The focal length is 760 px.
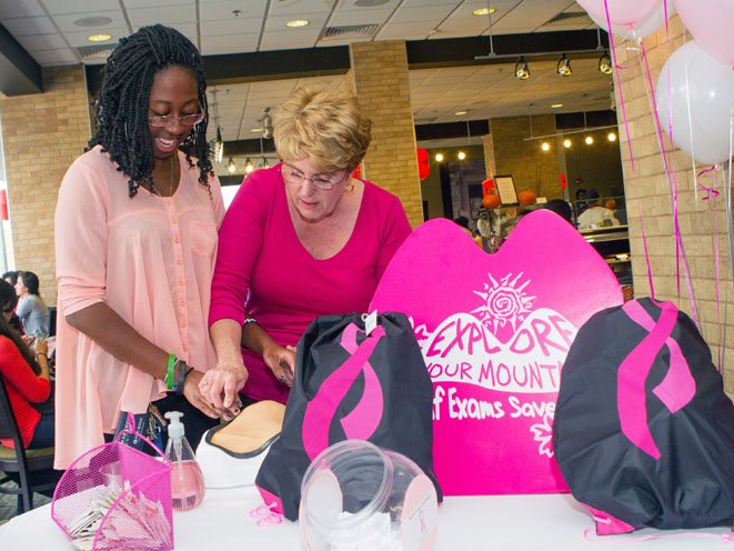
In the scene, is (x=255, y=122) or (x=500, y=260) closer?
(x=500, y=260)

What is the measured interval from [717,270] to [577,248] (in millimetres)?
1823

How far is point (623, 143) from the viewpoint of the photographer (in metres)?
3.66

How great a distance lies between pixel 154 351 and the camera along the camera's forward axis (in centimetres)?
155

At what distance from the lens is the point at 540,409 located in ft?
4.16

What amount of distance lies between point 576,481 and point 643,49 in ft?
8.59

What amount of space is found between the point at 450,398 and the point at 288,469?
32cm

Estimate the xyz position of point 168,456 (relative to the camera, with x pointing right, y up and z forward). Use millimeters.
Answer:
(-329, -299, 1256)

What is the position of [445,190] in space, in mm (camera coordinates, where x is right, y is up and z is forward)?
(2168, 2337, 20864)

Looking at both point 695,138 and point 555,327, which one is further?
point 695,138

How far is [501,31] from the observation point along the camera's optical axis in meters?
10.1

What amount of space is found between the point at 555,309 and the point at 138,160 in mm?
917

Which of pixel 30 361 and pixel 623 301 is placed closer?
pixel 623 301

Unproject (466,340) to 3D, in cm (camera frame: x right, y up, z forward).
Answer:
(17, -11, 131)

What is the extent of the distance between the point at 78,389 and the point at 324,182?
0.69 meters

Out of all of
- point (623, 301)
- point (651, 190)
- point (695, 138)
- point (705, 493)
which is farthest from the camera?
point (651, 190)

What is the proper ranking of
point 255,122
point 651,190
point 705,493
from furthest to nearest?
point 255,122 > point 651,190 > point 705,493

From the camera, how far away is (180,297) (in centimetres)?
165

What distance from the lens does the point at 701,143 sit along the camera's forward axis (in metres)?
2.36

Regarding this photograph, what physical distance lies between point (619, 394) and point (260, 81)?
9799 millimetres

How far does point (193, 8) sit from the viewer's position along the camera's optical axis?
7.68 metres

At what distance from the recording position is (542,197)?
16884mm

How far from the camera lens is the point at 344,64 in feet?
33.0
